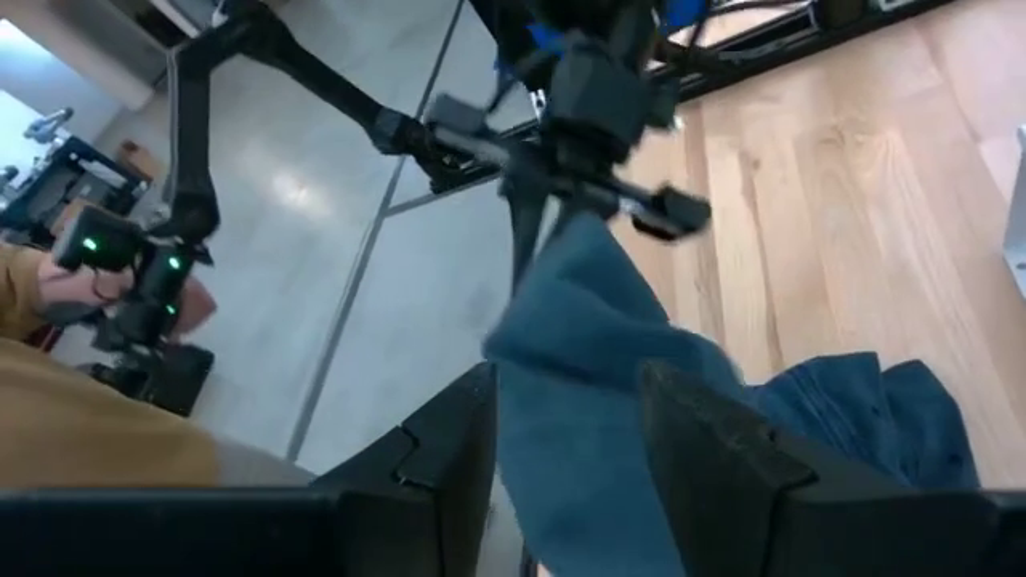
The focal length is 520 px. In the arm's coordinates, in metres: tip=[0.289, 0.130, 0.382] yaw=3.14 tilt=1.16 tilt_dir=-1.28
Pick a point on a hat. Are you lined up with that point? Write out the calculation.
Hat: at (834, 419)
Where the gripper would land, going straight down: below the picture
Error right in the picture ≈ 0.047 m
Error up in the picture ≈ 0.111 m
Picture right, in the arm's axes = (cos(yaw), sin(yaw)) = (cos(3.14), sin(3.14)) = (-1.000, 0.002)
Picture up, in the arm's axes = (-sin(yaw), cos(yaw)) = (-0.002, -1.000)
Move = error right * picture right + error up * picture up = 0.047 * (-1.000, 0.002) + 0.111 * (-0.002, -1.000) = (-0.047, -0.111) m
Target = tip + move = (0.289, 0.130) + (-0.047, -0.111) = (0.242, 0.019) m
Distance to move = sqrt((-0.047)^2 + (-0.111)^2) = 0.121 m
Lined up (within 0.02 m)? 0.121 >= 0.02, so no
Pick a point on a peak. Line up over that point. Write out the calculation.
Peak: at (552, 263)
Where the gripper would land, going straight down: below the picture
Error right in the picture ≈ -0.042 m
Error up in the picture ≈ 0.115 m
Picture right, in the arm's axes = (cos(yaw), sin(yaw)) = (cos(3.14), sin(3.14)) = (-1.000, 0.002)
Picture up, in the arm's axes = (-sin(yaw), cos(yaw)) = (-0.002, -1.000)
Move = error right * picture right + error up * picture up = -0.042 * (-1.000, 0.002) + 0.115 * (-0.002, -1.000) = (0.042, -0.115) m
Target = tip + move = (0.289, 0.130) + (0.042, -0.115) = (0.331, 0.015) m
Distance to move = sqrt(0.042^2 + (-0.115)^2) = 0.122 m
Lined up already (within 0.02 m)? 0.122 >= 0.02, so no
